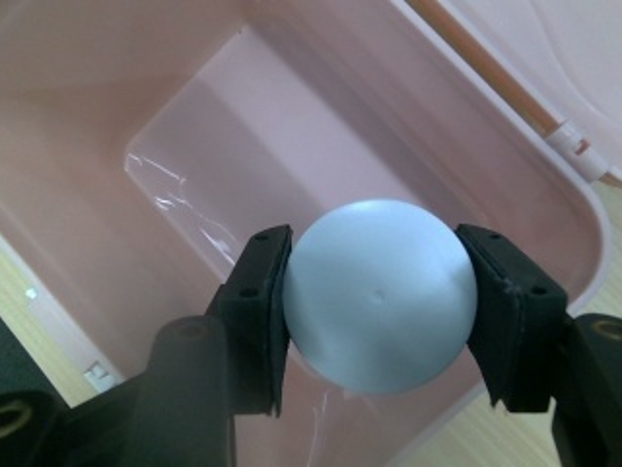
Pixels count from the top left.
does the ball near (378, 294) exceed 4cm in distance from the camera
Yes

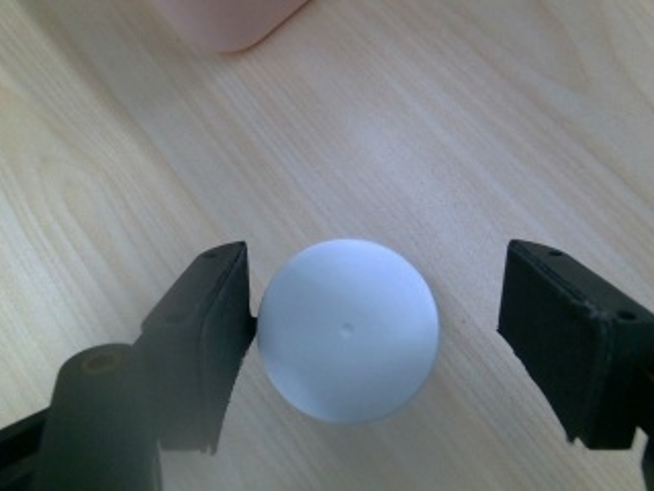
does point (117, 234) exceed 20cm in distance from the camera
No

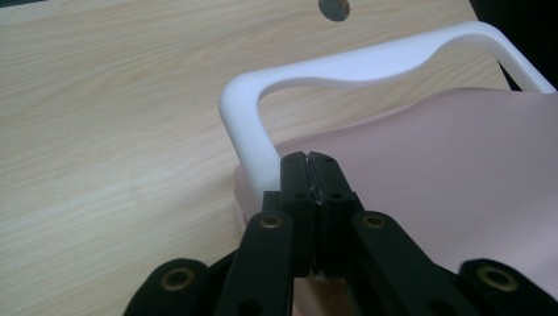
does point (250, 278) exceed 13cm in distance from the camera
No

